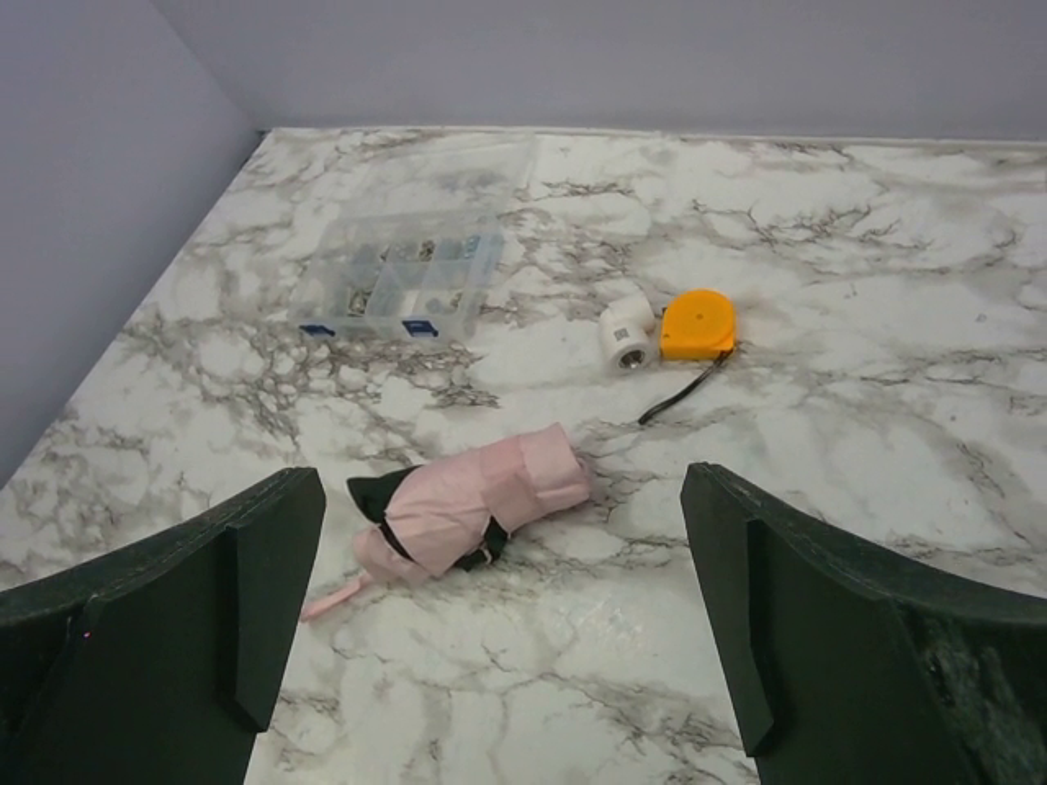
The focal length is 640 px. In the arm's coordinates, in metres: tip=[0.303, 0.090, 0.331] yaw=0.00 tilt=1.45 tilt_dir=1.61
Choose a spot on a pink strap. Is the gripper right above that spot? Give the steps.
Pink strap: at (357, 584)
Where the gripper would land: (676, 683)
Offset right in the picture: about -0.238 m
Offset up in the picture: about 0.083 m
Picture right, in the arm's axes = (cos(yaw), sin(yaw)) = (cos(0.00), sin(0.00)) = (1.000, 0.000)
Picture up, in the arm's axes = (-sin(yaw), cos(yaw)) = (0.000, 1.000)
Move = offset right * picture right + offset up * picture up = -0.238 * (1.000, 0.000) + 0.083 * (0.000, 1.000) = (-0.238, 0.083) m
New position = tip + move = (0.303, 0.090) + (-0.238, 0.083) = (0.065, 0.173) m
Distance to move = sqrt((-0.238)^2 + 0.083^2) = 0.252 m
Lined up (within 0.02 m)? 0.252 >= 0.02, so no
